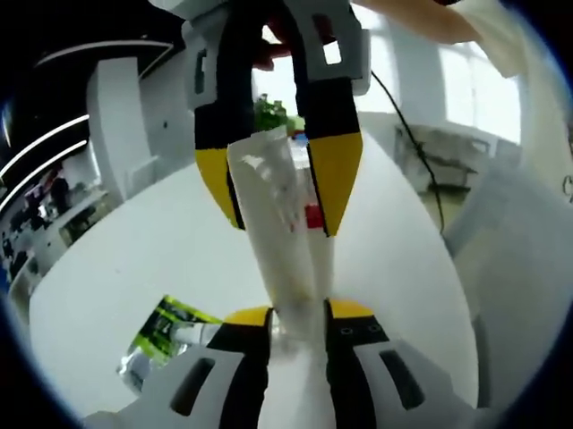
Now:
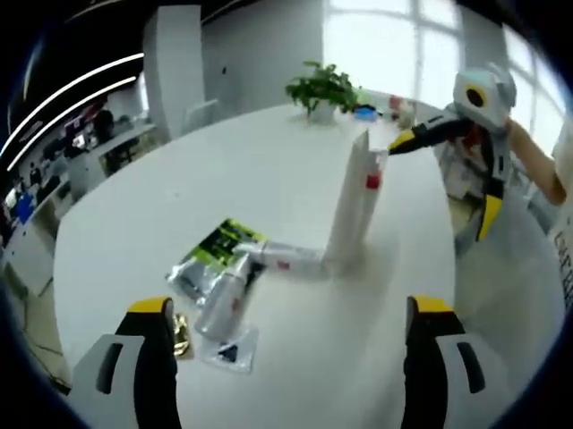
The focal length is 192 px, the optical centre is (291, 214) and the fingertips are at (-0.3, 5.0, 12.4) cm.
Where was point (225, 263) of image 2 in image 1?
[167, 352]
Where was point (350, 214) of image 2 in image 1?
[283, 267]
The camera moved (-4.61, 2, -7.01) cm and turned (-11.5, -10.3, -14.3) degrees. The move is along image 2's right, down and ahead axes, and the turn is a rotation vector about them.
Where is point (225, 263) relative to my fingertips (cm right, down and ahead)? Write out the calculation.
In image 1: (167, 352)
Lens distortion: too large to triangulate
Depth by eye ≈ 26.3 cm
Right of the camera ≈ -9.7 cm
Down from the camera ≈ 7.1 cm
Offset = (right, down, depth) − fingertips = (-9.7, 7.1, 26.3) − (-0.3, 5.0, 12.4) = (-9.4, 2.1, 13.9) cm
Between the fingers? no
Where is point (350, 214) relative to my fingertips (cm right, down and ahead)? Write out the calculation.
In image 1: (283, 267)
Lens distortion: small
With the camera's turn undone = (283, 267) rotated by (11.5, 10.3, 14.3) degrees = (309, 228)
Disparity in x = 309 − 350 = -41 px
Pixels from centre = 309 − 291 = 18 px
Depth = (focal length × move right − pixels from centre × move ahead) ÷ disparity = (192 × (-4.61) − 18 × (-7.01)) ÷ (-41) = (-885.12 − (-126.18)) ÷ (-41) = -758.94 ÷ (-41) = 18.5 cm
Right of the camera ≈ 5.9 cm
Down from the camera ≈ 0.0 cm
Offset = (right, down, depth) − fingertips = (5.9, 0.0, 18.5) − (-0.3, 5.0, 12.4) = (6.2, -5.0, 6.1) cm
Between the fingers? no
